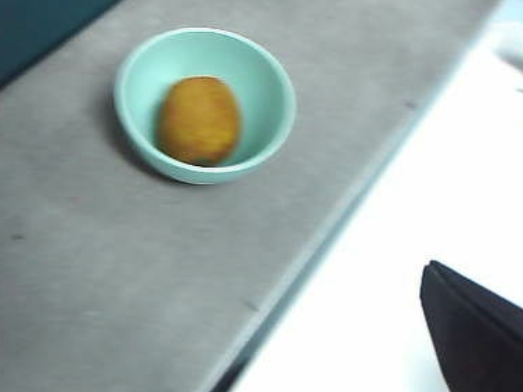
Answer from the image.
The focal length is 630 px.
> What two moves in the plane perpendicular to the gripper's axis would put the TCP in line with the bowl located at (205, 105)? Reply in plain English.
Move the gripper 0.8 cm to the right and 6.3 cm down.
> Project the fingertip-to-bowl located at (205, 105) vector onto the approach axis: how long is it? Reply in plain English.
30.4 cm along the approach axis.
